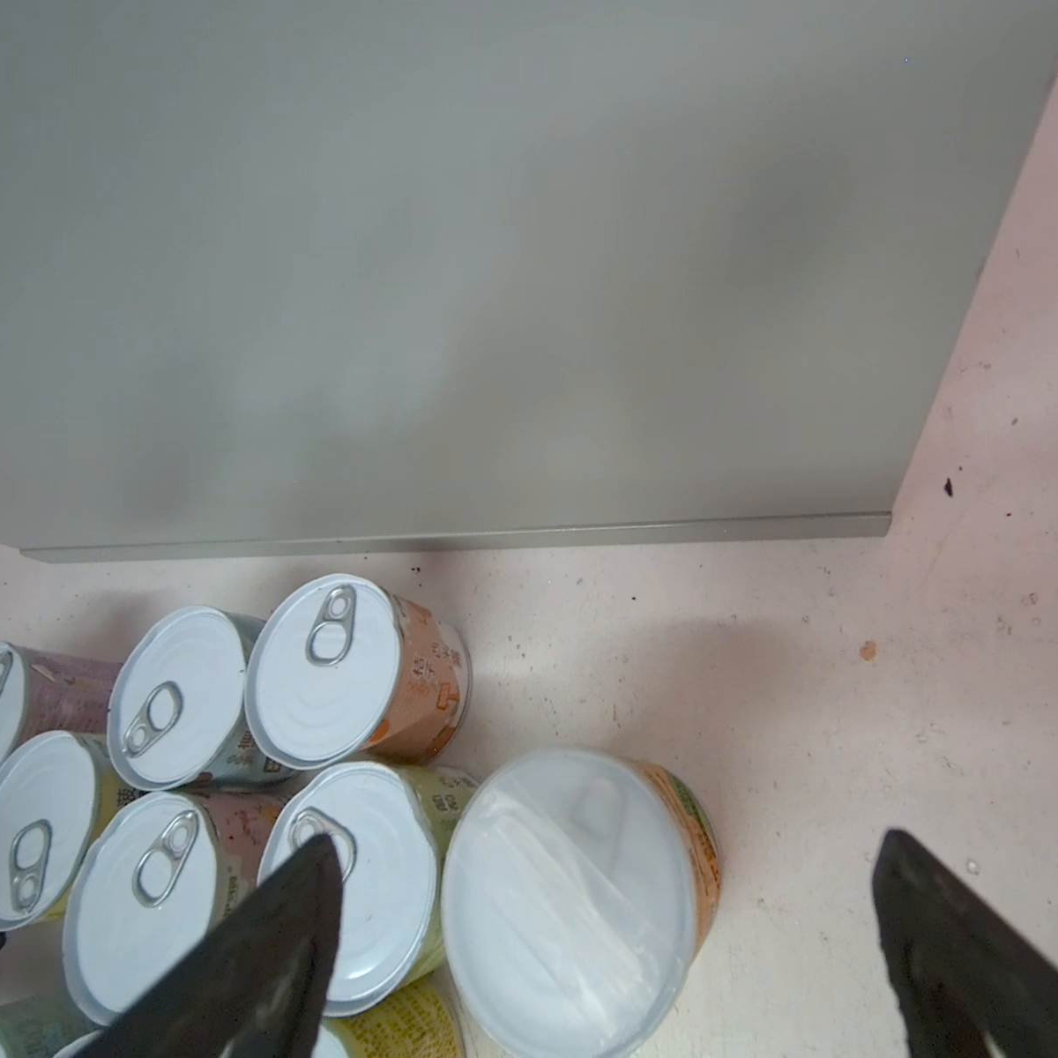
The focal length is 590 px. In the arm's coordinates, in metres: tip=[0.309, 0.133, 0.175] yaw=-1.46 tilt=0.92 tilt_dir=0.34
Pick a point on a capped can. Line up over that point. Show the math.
Capped can: pixel (573, 897)
Going straight down, the gripper lands at: (678, 840)
Offset right in the picture ≈ -0.031 m
Offset up in the picture ≈ -0.013 m
Picture right, in the arm's axes = (cos(yaw), sin(yaw)) = (cos(-1.46), sin(-1.46)) = (0.111, -0.994)
Picture up, in the arm's axes = (-sin(yaw), cos(yaw)) = (0.994, 0.111)
Move = offset right * picture right + offset up * picture up = -0.031 * (0.111, -0.994) + (-0.013) * (0.994, 0.111) = (-0.016, 0.029) m
New position = tip + move = (0.309, 0.133) + (-0.016, 0.029) = (0.293, 0.162) m
Distance to move = sqrt((-0.016)^2 + 0.029^2) = 0.033 m
Lined up before moving (within 0.02 m)? 0.033 >= 0.02, so no
